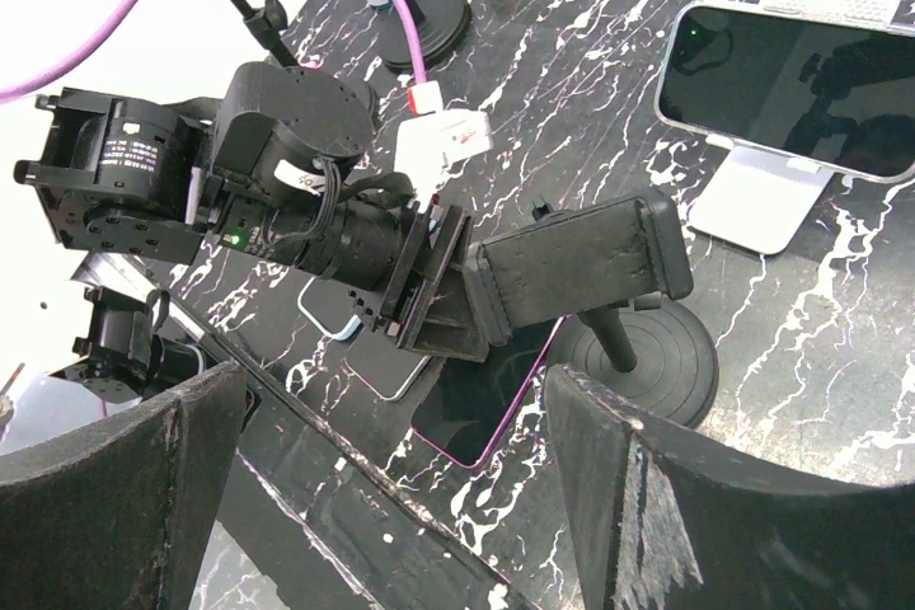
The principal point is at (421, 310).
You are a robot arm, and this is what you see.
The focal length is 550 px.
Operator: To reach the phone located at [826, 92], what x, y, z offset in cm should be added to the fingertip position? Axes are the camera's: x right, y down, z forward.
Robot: (23.4, -14.0, 15.4)
